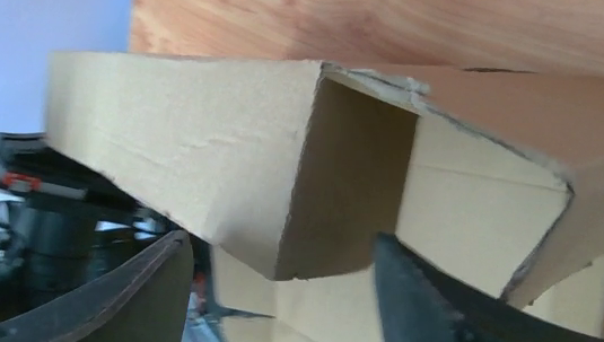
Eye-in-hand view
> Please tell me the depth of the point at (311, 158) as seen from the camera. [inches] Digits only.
5.1
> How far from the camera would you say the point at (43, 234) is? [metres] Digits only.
0.305
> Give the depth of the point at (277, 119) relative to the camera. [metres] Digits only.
0.135
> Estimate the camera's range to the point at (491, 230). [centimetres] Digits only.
30.3
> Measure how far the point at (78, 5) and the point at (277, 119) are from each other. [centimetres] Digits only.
64.0
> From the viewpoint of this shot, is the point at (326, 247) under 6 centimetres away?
No
